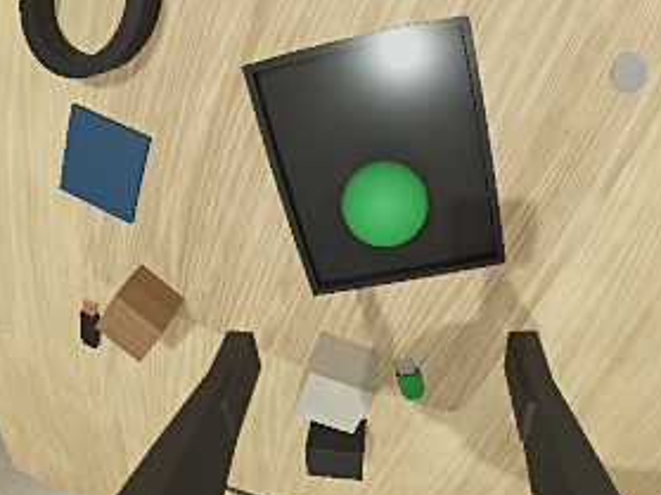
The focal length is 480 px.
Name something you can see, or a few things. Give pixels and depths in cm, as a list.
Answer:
- USB stick (411, 380): 34.7 cm
- ball (384, 204): 24.2 cm
- coin (629, 72): 22.8 cm
- tile (103, 162): 30.6 cm
- block (337, 382): 31.0 cm
- tray (370, 119): 26.8 cm

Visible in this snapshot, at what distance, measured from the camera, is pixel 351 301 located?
13.10 inches

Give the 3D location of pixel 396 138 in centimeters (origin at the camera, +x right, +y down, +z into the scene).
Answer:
(3.8, -6.3, 27.1)

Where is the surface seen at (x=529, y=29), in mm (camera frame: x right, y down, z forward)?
(107, -122, 231)

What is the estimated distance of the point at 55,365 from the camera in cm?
42.9

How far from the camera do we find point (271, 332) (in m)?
0.357

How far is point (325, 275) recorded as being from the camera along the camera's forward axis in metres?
0.322

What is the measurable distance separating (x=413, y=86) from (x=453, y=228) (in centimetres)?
9.2

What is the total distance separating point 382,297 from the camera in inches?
12.89

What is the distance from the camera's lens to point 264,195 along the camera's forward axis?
30.4cm

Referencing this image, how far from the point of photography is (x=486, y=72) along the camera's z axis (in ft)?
0.811

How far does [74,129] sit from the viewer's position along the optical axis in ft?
0.975

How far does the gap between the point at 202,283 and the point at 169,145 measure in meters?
0.102
